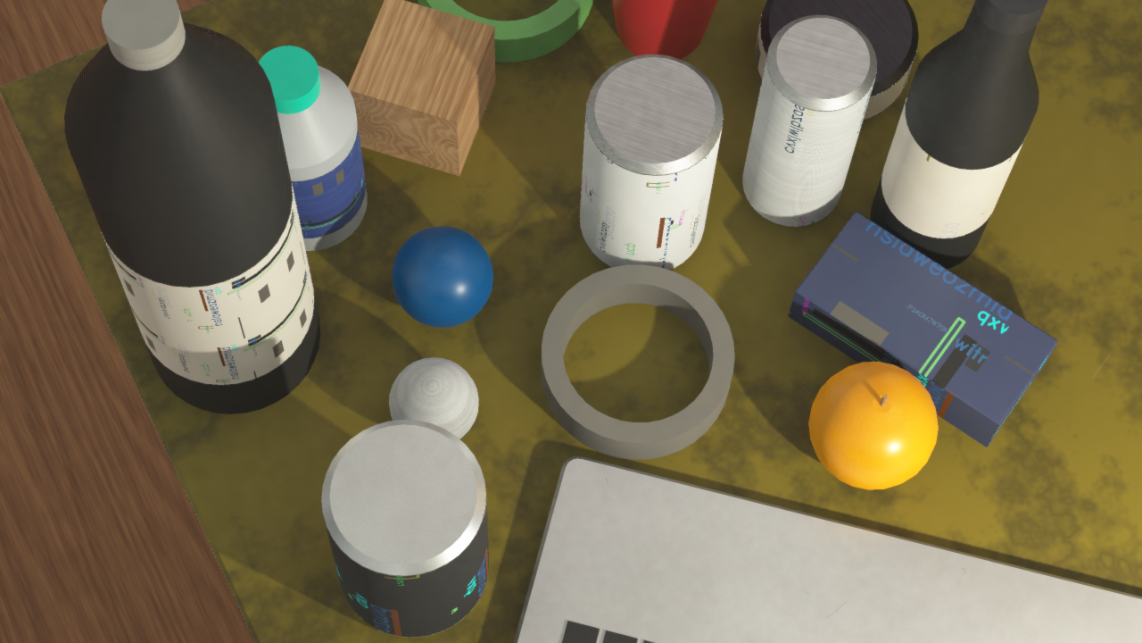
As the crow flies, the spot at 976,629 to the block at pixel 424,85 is 15.3 inches.
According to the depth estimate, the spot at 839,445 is 42.1 inches from the camera.
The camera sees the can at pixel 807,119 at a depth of 41.6 inches.
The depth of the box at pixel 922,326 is 43.7 inches.
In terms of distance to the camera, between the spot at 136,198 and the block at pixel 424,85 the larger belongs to the block at pixel 424,85.
